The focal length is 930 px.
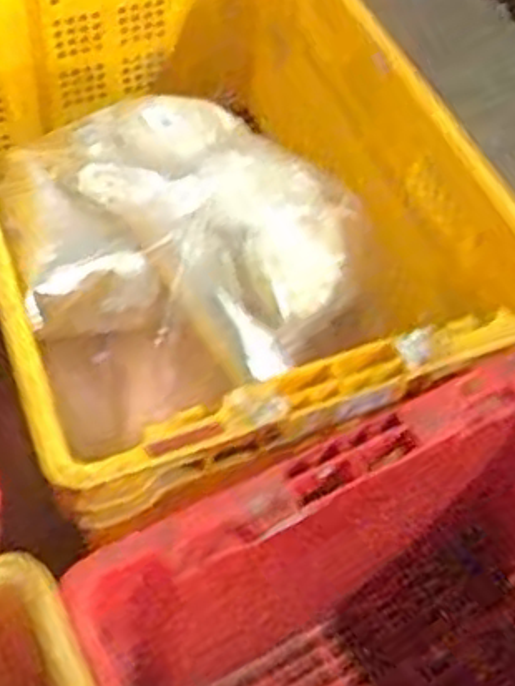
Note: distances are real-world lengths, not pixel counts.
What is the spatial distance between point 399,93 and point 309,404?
1.098 feet

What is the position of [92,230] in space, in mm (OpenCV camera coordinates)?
(-145, -99, 799)

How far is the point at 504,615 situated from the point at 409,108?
43.5cm

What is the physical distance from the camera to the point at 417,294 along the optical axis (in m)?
0.88

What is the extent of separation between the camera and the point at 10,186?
2.703 feet

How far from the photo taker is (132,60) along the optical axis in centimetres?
102.5

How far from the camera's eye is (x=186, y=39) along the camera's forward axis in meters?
1.02

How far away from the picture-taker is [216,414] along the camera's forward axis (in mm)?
610

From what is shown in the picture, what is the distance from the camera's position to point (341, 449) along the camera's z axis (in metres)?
0.62

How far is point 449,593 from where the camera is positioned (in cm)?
84.4

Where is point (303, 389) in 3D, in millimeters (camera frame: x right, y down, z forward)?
(30, 29, 630)

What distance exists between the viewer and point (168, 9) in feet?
3.23

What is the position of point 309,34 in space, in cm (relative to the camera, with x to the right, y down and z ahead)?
(5.6, -32.4, 93.7)

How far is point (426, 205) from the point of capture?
822mm

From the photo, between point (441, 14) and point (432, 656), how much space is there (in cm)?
96.6
